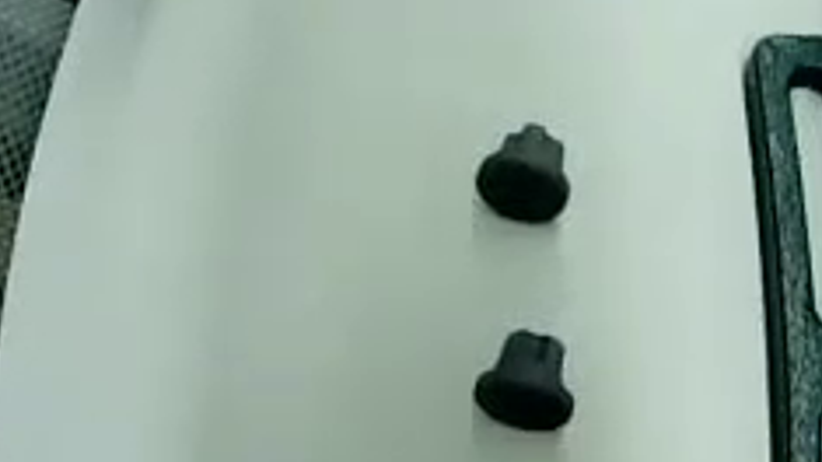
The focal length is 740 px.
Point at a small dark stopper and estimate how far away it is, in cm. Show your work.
Position in the image: (522, 180)
Edge pixels: (497, 209), (561, 144)
Apparent size = √((561 − 497)² + (209 − 144)²) = 91 px
Physical size ≈ 1.9 cm
Distance from the camera = focal length × physical size ÷ apparent size = 740 × 1.9 ÷ 91 = 15.5 cm
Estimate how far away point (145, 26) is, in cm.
18.2
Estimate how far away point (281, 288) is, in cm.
15.5
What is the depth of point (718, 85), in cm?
16.3
